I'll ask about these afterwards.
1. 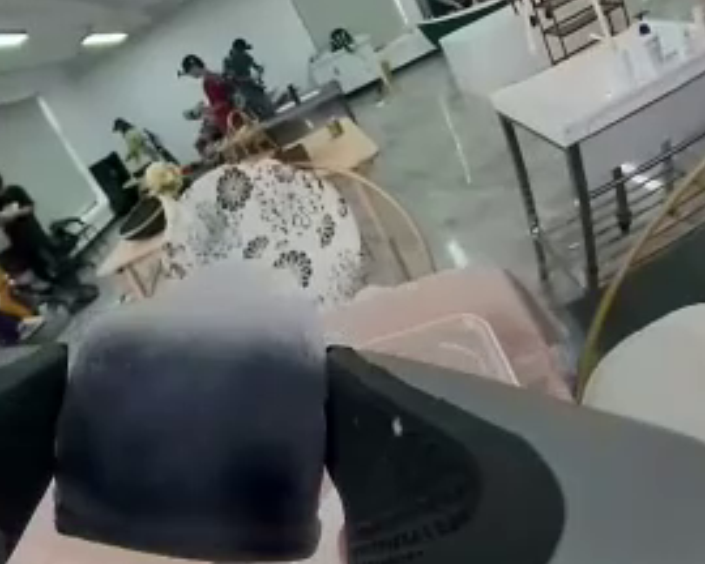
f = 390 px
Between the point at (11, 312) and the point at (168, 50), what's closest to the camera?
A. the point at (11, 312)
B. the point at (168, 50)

A

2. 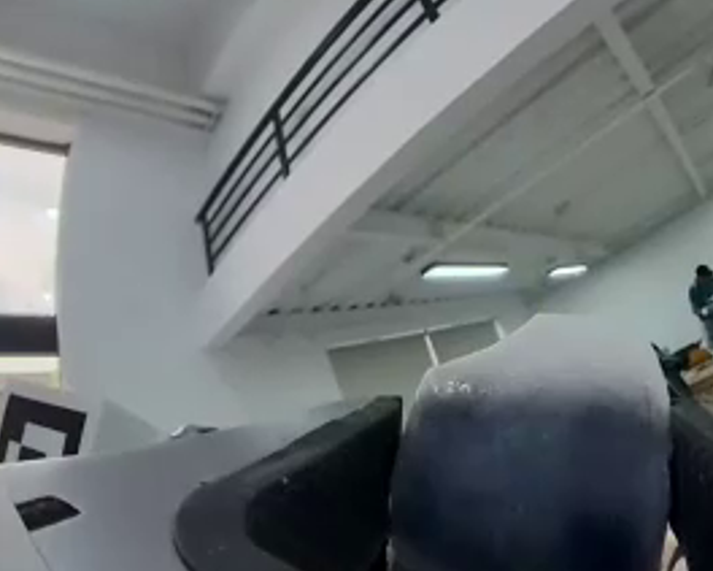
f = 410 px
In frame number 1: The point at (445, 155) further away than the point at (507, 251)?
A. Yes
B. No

A

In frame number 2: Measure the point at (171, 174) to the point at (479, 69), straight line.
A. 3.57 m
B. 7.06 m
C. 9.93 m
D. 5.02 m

A

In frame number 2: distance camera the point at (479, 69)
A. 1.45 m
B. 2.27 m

A

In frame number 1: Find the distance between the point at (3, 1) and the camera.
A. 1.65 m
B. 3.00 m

A

